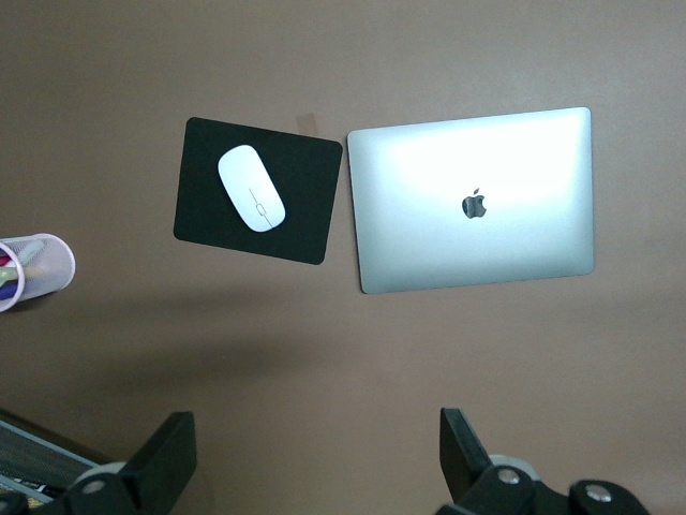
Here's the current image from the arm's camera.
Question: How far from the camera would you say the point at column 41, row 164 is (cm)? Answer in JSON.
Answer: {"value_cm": 55.0}

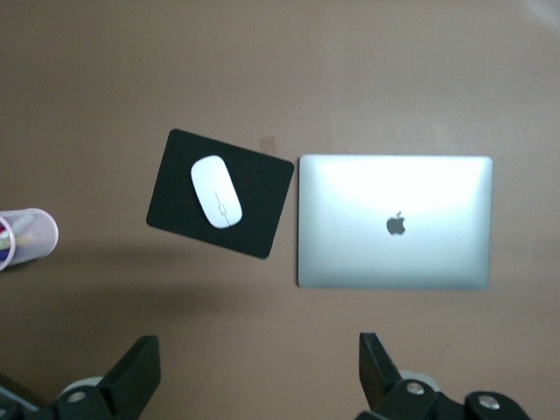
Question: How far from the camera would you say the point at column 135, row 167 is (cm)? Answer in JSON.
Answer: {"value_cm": 53.9}

